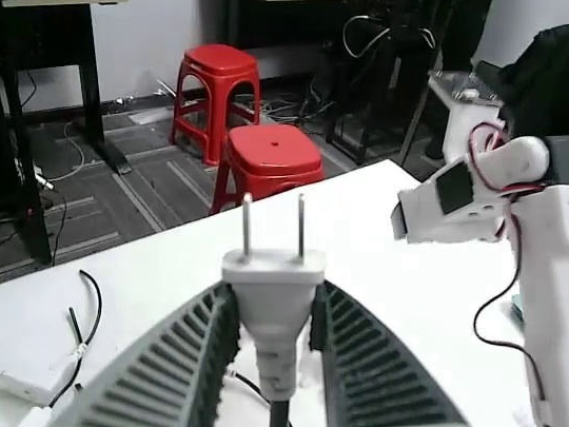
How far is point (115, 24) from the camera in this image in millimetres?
1997

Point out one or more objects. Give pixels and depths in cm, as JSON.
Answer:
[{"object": "white two-prong plug", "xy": [271, 270], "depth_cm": 11.5}]

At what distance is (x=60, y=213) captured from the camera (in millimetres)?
1645

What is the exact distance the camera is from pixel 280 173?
136.2 centimetres

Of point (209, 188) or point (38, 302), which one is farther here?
point (209, 188)

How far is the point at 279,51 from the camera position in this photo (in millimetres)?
2453

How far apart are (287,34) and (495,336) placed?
2.085 metres

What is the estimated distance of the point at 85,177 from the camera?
1824 mm

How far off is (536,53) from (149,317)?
4.958 feet

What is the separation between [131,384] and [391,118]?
226.1 cm

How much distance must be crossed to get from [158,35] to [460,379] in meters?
2.033

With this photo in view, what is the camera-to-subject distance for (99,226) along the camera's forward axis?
5.316 ft

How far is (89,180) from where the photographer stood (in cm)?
180.8

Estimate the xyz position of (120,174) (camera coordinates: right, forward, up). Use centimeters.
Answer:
(-64.2, 186.3, 15.3)

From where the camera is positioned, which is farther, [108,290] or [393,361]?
[108,290]

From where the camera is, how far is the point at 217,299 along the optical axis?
0.110 metres

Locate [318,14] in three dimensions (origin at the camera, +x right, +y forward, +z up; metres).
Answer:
(0.174, 2.399, 1.010)

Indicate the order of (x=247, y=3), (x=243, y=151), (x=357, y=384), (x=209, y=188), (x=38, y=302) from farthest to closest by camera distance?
(x=247, y=3), (x=209, y=188), (x=243, y=151), (x=38, y=302), (x=357, y=384)
